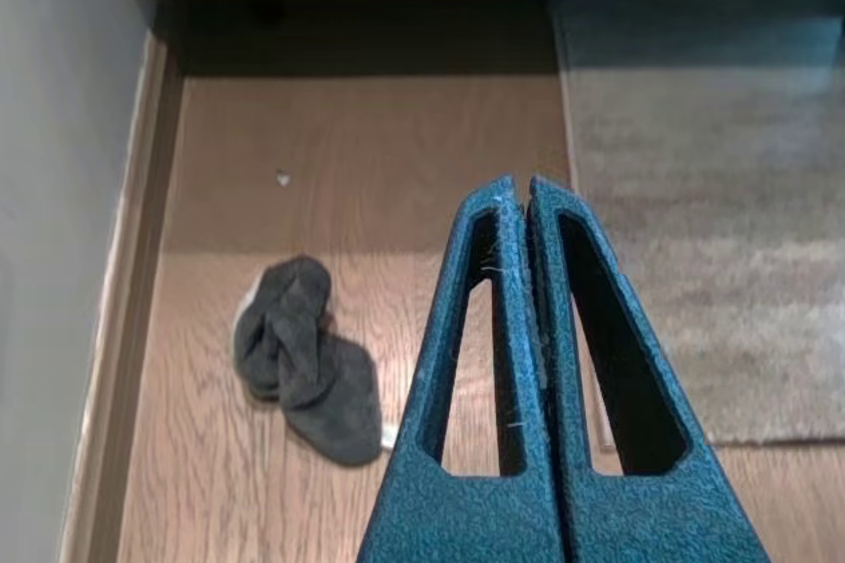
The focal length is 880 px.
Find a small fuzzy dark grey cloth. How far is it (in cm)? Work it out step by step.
Position in the image: (306, 371)
Edge pixels: (260, 277), (352, 464)
Size in the image = sqrt((352 - 260)**2 + (464 - 277)**2) = 208 px
Physical size ~ 17.6 cm
Depth = focal length * physical size / size in the image = 880 * 17.6 / 208 = 74.5 cm
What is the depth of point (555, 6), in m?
0.960
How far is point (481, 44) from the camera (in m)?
0.945
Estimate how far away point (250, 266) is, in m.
0.819
